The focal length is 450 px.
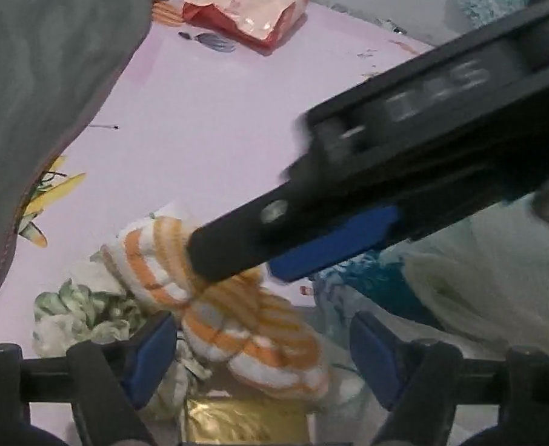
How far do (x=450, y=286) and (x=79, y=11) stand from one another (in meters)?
0.320

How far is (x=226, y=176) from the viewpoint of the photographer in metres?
0.306

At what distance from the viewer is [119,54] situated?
13.25 inches

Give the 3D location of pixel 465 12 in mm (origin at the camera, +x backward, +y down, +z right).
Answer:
(-1711, -922, 845)

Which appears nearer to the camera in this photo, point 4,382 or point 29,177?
point 4,382

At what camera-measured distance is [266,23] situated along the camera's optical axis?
445mm

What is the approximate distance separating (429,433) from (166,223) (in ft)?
0.405

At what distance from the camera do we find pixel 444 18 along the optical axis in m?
1.960

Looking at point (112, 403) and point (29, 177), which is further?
point (29, 177)

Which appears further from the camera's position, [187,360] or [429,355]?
[187,360]

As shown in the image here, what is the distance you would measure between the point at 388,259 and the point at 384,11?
86.38 inches

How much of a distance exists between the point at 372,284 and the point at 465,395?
0.136 meters

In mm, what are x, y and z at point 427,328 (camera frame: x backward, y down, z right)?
(-198, 49, 71)

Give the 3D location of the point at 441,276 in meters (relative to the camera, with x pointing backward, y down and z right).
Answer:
(-0.215, 0.027, 0.083)

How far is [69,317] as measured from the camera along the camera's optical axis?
6.36 inches

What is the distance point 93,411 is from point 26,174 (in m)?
0.188

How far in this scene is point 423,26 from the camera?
6.743 ft

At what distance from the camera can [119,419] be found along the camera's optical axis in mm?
69

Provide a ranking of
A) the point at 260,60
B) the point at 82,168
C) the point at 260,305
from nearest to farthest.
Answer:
the point at 260,305 → the point at 82,168 → the point at 260,60

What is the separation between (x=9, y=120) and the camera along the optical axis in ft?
0.705

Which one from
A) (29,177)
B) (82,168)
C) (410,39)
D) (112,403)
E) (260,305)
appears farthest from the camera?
(410,39)

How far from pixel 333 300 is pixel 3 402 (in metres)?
0.184

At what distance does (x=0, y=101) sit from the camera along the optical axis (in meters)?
0.211
